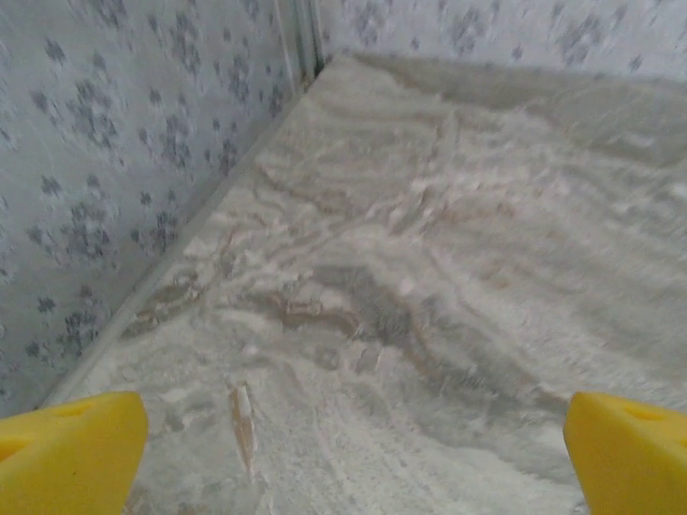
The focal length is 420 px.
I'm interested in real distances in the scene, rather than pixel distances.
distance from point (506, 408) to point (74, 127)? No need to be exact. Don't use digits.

Thirteen inches

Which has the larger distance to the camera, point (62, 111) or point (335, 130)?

Point (335, 130)

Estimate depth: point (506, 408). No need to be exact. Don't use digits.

Ten inches

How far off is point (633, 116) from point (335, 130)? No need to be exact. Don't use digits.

Eleven inches

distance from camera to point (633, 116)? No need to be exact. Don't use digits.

Fifteen inches

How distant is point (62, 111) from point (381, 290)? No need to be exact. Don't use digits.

Ten inches

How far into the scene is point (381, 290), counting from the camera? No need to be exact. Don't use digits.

Twelve inches

